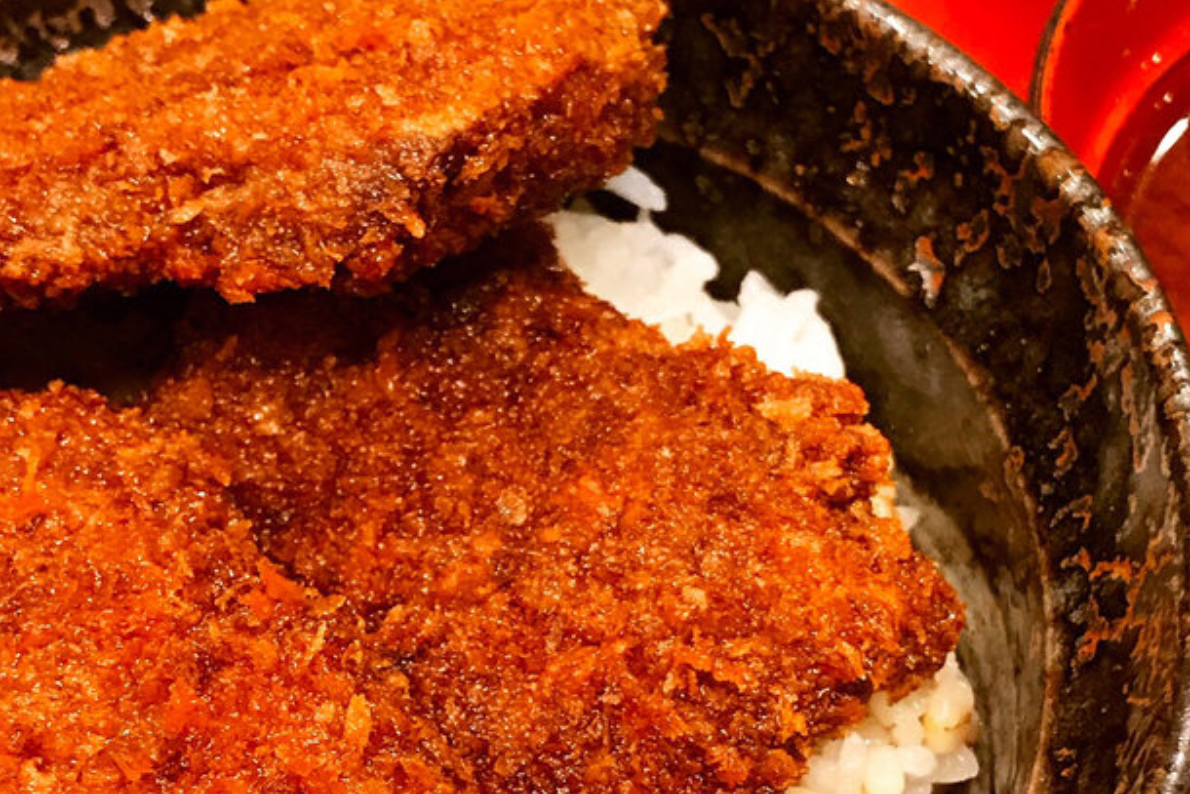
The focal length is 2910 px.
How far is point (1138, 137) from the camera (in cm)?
32.0
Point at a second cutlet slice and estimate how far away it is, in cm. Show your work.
Position in the image: (582, 564)
Opposite edges: (252, 311), (806, 752)
Size in the image = √((806 − 252)² + (752 − 311)²) = 708 px
Physical size ≈ 6.2 cm
Depth = focal length × physical size / size in the image = 2910 × 6.2 / 708 = 25.5 cm
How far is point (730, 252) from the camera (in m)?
0.29
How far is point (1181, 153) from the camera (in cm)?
32.0
